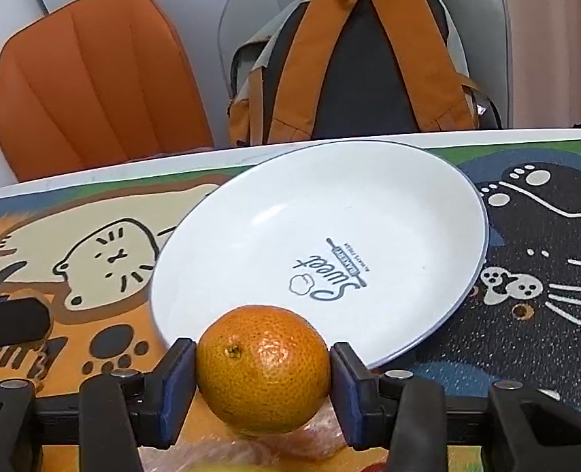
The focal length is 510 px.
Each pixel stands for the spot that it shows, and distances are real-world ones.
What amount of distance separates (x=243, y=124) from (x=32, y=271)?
15.71 inches

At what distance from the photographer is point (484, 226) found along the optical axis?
0.263m

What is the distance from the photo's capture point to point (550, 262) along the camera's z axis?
280 millimetres

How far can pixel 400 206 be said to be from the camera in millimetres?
335

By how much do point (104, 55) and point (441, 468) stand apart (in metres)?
1.121

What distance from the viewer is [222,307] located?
317 millimetres

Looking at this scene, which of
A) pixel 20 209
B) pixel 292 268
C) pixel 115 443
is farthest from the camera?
pixel 20 209

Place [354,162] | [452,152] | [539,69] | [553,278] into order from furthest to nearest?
[539,69]
[452,152]
[354,162]
[553,278]

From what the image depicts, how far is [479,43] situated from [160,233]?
48.0 centimetres

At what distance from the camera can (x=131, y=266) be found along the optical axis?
0.405m

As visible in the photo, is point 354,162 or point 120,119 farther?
point 120,119

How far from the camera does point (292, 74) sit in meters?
0.674

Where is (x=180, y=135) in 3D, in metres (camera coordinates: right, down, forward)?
(-0.236, -0.217, 1.063)

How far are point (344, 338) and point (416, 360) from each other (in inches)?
1.66

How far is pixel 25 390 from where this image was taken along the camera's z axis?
0.285ft

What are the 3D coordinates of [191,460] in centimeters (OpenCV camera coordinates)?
(-4.8, 11.3, 23.3)

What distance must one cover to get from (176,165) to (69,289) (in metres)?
0.178

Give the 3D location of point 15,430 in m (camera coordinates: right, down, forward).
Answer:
(-0.045, 0.033, 0.071)

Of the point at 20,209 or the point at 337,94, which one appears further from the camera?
the point at 337,94

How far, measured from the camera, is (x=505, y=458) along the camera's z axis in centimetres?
7.1

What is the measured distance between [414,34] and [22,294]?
0.547 metres

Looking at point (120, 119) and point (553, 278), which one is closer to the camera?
point (553, 278)

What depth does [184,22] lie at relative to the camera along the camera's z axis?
103.6 centimetres
